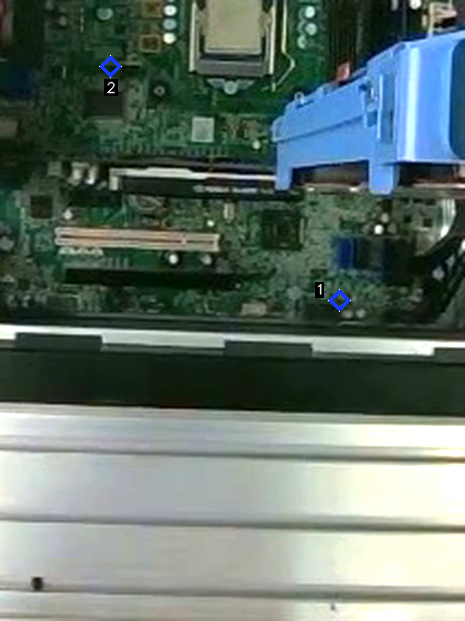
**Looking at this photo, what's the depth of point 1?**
Around 48 centimeters

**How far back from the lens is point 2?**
Around 45 centimeters

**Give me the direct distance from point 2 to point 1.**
Around 18 centimeters

